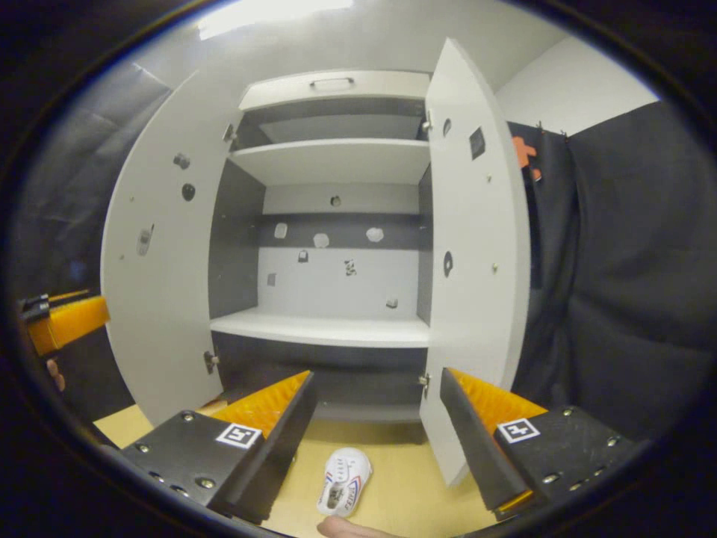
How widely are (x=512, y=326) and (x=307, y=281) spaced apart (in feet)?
2.042

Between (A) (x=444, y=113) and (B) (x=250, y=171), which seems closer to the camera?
(A) (x=444, y=113)

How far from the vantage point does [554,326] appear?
2.488ft

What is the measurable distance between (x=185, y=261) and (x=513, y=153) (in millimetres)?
527

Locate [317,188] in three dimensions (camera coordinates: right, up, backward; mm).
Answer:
(-134, 288, -714)

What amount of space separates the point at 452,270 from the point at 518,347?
170 millimetres

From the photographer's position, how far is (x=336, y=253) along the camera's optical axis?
708 millimetres

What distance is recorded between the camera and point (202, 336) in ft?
1.347

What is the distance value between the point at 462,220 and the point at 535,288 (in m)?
0.754

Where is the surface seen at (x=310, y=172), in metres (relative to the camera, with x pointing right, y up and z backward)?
(-0.142, 0.313, -0.632)

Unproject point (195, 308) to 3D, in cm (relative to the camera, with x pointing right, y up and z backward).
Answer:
(-33.4, -8.8, -39.9)

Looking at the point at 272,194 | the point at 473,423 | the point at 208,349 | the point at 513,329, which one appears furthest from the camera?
the point at 272,194

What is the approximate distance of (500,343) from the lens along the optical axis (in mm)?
171

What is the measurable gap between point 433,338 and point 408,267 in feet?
1.130

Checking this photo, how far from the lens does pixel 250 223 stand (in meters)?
0.652

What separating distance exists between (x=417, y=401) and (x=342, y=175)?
697 mm

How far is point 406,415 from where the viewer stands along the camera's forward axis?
0.388m

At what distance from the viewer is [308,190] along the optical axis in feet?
2.347

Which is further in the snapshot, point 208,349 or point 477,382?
point 208,349

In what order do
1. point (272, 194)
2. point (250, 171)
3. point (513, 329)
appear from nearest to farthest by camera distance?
point (513, 329) → point (250, 171) → point (272, 194)

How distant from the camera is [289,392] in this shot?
11.5 cm

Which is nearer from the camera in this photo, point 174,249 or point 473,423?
point 473,423

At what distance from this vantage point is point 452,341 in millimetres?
288
